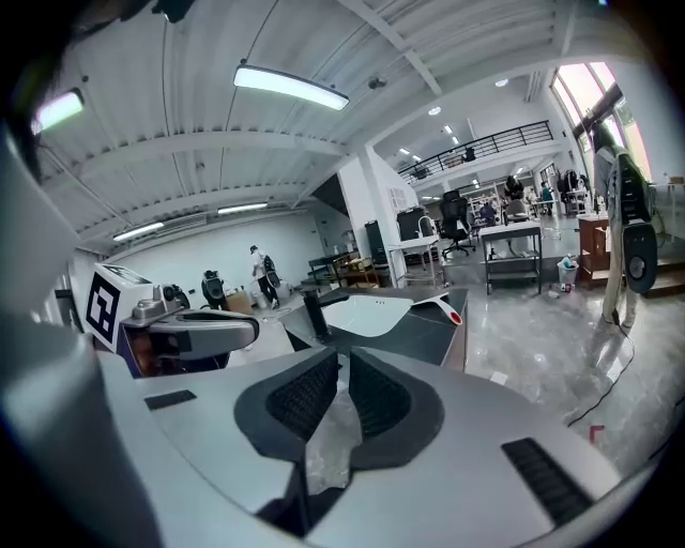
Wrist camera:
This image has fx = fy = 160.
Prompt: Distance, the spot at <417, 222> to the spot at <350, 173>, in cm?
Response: 193.6cm

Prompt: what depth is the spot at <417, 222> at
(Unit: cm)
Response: 258.4cm

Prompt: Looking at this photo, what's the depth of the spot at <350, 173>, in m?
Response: 3.381m

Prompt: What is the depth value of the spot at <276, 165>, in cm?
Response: 267.3cm

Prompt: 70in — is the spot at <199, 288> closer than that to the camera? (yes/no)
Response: No

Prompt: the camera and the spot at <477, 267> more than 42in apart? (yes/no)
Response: Yes

